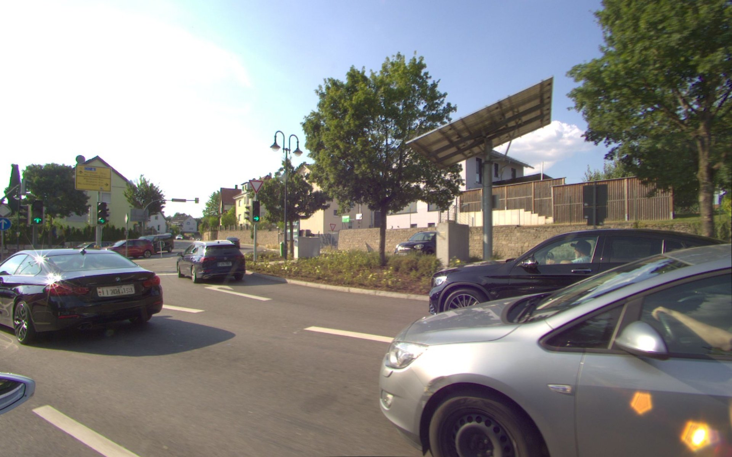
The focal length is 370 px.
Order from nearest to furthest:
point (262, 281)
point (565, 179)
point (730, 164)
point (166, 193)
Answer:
point (730, 164)
point (262, 281)
point (565, 179)
point (166, 193)

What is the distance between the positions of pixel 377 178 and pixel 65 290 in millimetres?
10233

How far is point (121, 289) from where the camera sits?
5.74 m

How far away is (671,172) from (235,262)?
13922 millimetres

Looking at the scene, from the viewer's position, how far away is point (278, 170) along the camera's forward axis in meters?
26.8

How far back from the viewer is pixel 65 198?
37.9 meters

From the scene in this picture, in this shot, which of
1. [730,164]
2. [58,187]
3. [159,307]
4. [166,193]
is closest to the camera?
[159,307]

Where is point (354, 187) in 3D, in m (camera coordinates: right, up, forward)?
(-0.43, 1.63, 13.31)

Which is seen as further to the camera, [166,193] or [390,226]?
[166,193]

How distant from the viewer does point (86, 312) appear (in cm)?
527

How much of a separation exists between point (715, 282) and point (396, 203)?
13290 millimetres

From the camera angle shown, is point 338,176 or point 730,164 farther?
point 338,176

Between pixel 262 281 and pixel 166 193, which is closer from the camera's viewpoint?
pixel 262 281

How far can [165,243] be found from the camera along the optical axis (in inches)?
1283

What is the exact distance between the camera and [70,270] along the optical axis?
19.1ft

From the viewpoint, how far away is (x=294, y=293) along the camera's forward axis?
417 inches

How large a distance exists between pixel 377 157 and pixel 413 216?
84.5ft

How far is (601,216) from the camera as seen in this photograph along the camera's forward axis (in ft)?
35.0

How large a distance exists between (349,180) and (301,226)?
41.5m

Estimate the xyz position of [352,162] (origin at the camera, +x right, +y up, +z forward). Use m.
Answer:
(-0.55, 2.83, 15.13)

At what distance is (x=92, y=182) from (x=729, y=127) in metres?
25.2

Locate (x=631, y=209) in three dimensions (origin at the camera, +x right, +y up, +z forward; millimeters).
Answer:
(15510, 1464, 21871)

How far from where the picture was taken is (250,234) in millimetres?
61181
